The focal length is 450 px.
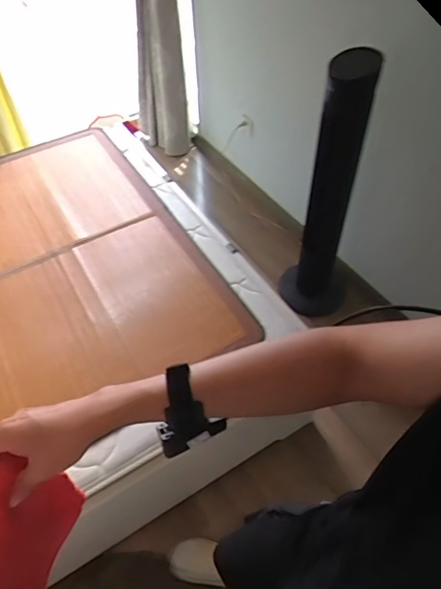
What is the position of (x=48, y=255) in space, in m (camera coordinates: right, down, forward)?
(-0.579, -0.130, 1.504)

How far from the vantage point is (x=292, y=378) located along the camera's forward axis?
417 millimetres

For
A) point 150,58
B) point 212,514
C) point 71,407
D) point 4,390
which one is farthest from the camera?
point 150,58

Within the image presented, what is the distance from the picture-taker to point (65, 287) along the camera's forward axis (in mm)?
1429

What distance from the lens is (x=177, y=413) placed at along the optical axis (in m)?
0.416

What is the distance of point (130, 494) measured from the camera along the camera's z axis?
1.361 m

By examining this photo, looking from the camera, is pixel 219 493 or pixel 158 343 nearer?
pixel 158 343

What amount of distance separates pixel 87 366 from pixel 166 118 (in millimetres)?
1706

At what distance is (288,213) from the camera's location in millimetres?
2227

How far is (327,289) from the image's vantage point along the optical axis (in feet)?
6.145

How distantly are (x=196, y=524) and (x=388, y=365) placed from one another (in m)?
1.232

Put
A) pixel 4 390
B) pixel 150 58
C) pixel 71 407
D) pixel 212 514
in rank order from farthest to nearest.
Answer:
1. pixel 150 58
2. pixel 212 514
3. pixel 4 390
4. pixel 71 407

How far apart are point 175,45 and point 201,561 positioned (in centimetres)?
250.6

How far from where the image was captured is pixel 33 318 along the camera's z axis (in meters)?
1.361

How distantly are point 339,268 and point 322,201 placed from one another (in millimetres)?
331

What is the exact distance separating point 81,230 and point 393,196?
1.067 m

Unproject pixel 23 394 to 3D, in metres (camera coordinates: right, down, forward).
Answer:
(-0.555, 0.281, 1.261)

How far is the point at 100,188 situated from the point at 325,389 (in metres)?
1.539

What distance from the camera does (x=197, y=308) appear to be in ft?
4.438

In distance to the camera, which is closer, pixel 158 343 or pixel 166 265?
pixel 158 343

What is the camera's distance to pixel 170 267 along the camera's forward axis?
149.2 centimetres

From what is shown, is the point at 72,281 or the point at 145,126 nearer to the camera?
the point at 72,281

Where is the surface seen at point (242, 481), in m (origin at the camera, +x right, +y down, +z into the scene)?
(0.071, 0.604, 1.450)
